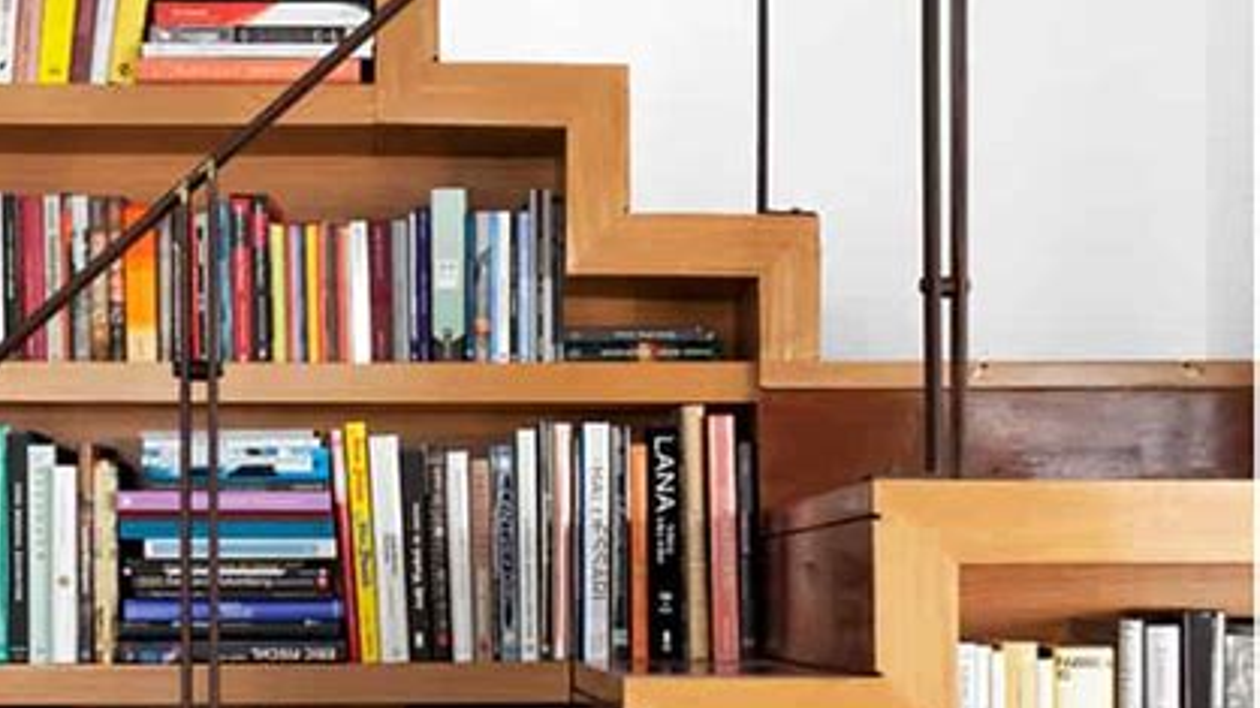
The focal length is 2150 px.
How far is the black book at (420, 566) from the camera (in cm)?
277.1
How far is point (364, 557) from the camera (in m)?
2.768
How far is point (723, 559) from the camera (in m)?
2.697
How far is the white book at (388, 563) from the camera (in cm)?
276.6
